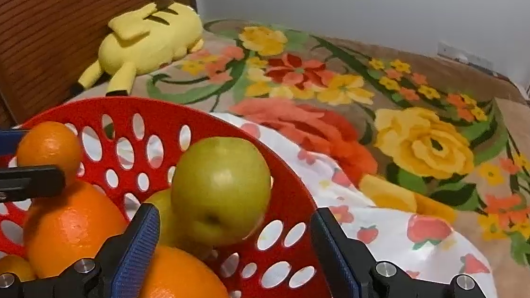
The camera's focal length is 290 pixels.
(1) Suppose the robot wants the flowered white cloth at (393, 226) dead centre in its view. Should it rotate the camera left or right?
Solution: right
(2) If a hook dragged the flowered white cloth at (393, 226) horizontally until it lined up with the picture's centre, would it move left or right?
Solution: left
